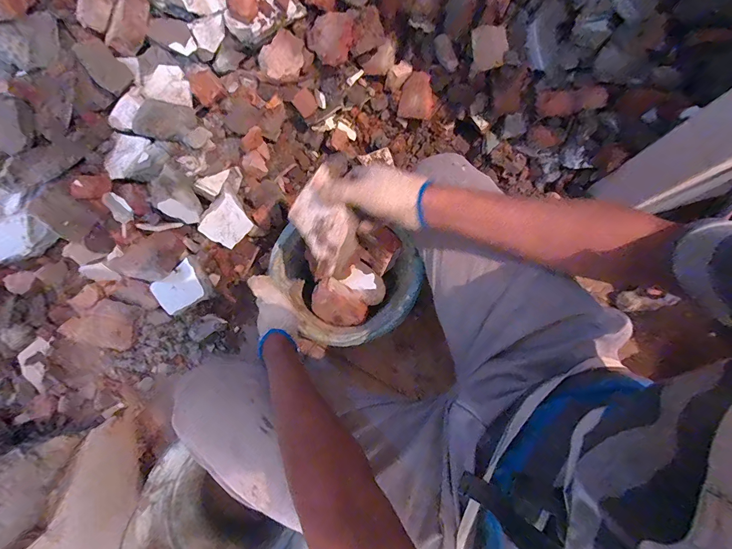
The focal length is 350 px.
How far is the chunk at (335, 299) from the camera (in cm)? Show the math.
Opposite edges: (310, 305), (367, 306)
True size ~ 10.8 cm
Size in pixels = sqrt((367 - 310)**2 + (306 - 305)**2) = 57 px
Distance from the camera = focal length * true size / size in pixels = 350 * 10.8 / 57 = 66.3 cm
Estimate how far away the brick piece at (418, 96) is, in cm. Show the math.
Opposite edges: (416, 71), (416, 119)
True size ~ 10.4 cm
Size in pixels = 119 - 71 = 48 px
Distance from the camera = focal length * true size / size in pixels = 350 * 10.4 / 48 = 75.8 cm
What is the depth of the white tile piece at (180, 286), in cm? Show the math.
Opposite edges: (157, 302), (197, 275)
True size ~ 9.2 cm
Size in pixels = sqrt((197 - 157)**2 + (302 - 275)**2) = 48 px
Distance from the camera = focal length * true size / size in pixels = 350 * 9.2 / 48 = 67.1 cm
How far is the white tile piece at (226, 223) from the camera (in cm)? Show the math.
Opposite edges: (199, 232), (236, 197)
True size ~ 10.0 cm
Size in pixels = sqrt((236 - 199)**2 + (232 - 197)**2) = 51 px
Distance from the camera = focal length * true size / size in pixels = 350 * 10.0 / 51 = 68.6 cm
